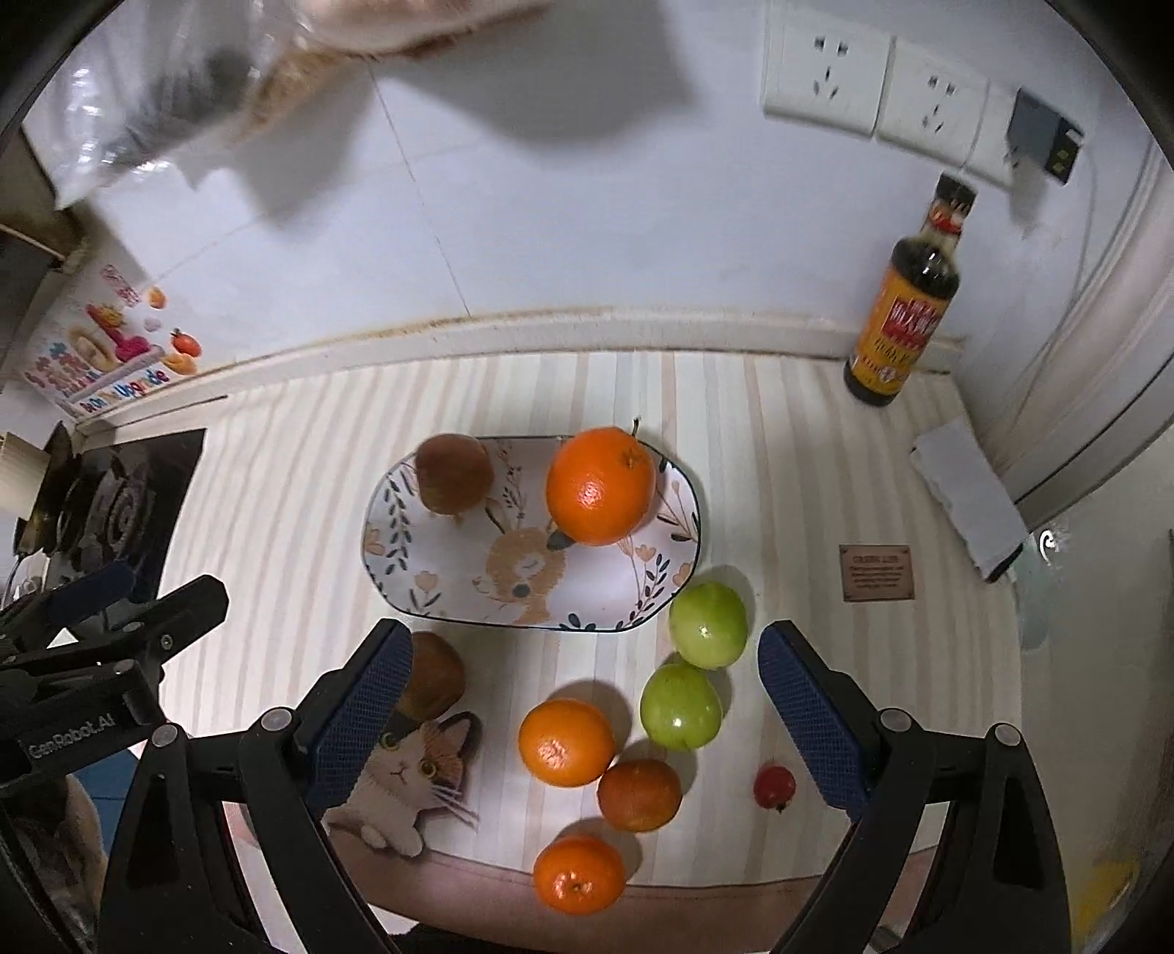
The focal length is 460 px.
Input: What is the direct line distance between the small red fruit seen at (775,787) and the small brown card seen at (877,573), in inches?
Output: roughly 7.6in
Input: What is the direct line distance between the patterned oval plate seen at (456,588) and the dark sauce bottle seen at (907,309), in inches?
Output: roughly 17.1in
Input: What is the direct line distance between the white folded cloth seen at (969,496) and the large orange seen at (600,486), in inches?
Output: roughly 14.2in
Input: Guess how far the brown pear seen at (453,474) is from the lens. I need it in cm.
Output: roughly 33.5cm
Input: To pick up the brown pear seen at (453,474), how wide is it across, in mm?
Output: roughly 61mm
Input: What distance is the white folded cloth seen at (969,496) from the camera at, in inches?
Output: roughly 12.5in
